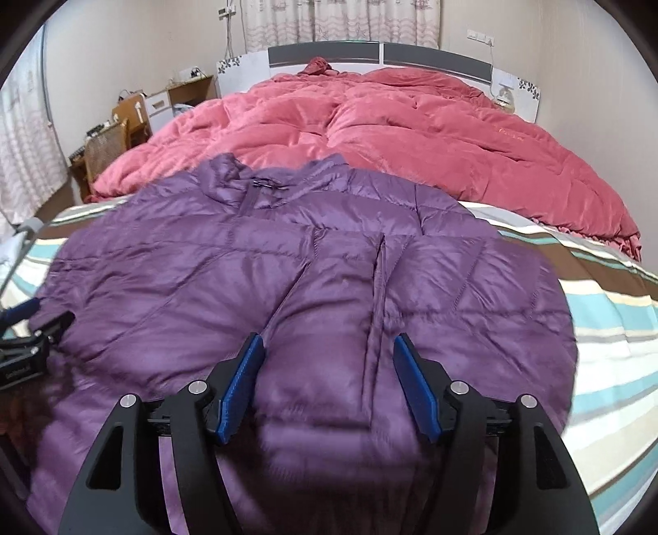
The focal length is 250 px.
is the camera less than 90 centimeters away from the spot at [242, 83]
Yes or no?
no
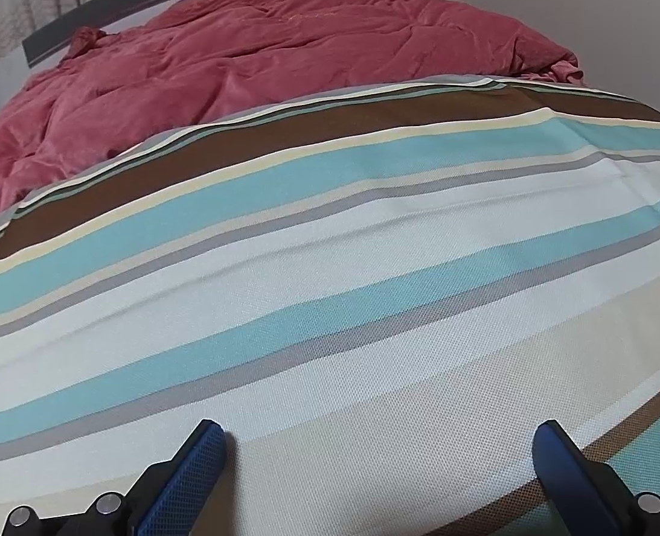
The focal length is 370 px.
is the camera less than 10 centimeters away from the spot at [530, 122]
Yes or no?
no
